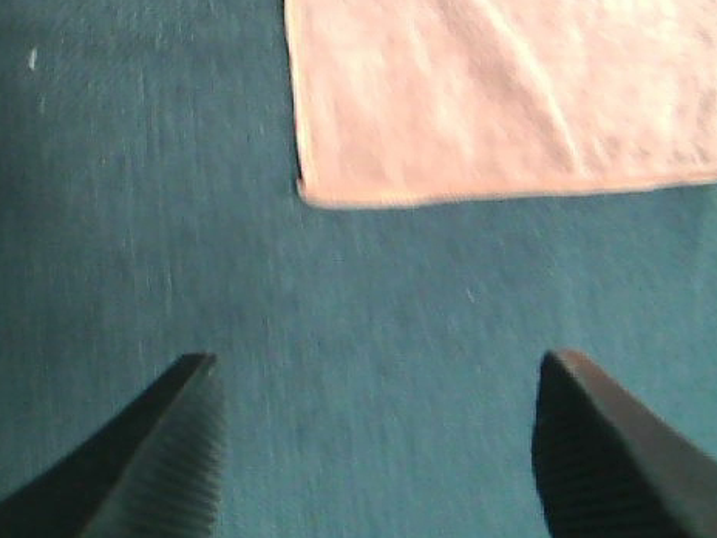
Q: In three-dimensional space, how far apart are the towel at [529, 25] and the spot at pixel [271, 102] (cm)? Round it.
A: 13 cm
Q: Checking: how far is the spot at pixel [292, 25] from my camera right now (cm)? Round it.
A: 25 cm
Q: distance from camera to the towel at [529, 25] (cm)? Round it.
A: 31 cm
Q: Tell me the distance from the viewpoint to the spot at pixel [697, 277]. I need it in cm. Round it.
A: 39 cm
